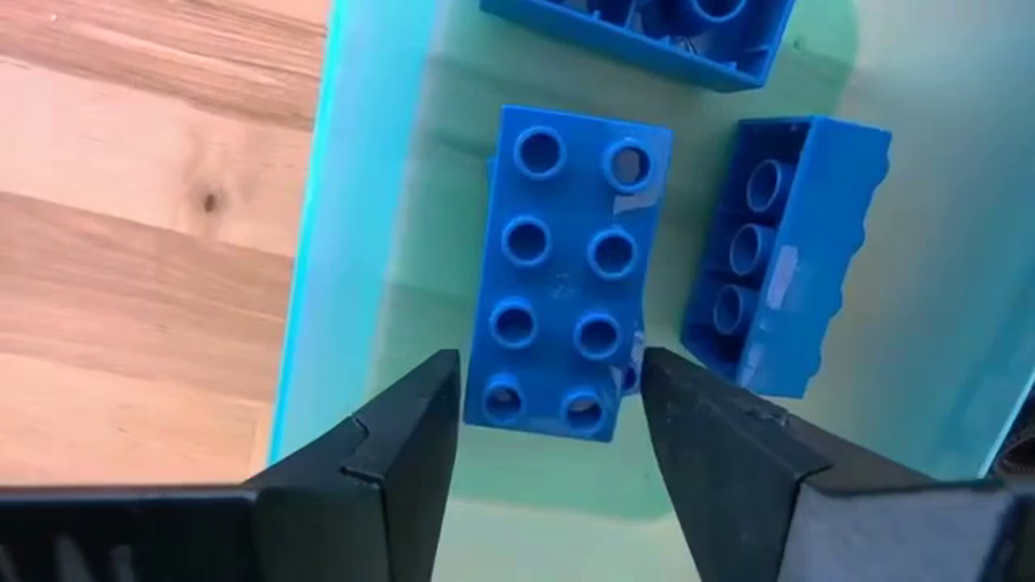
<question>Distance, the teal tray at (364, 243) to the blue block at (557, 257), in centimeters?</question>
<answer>~6.2cm</answer>
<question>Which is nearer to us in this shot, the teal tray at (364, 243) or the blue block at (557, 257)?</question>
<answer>the blue block</answer>
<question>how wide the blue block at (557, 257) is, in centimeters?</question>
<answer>~3.0cm</answer>
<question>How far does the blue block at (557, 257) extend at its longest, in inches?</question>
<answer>~2.3in</answer>
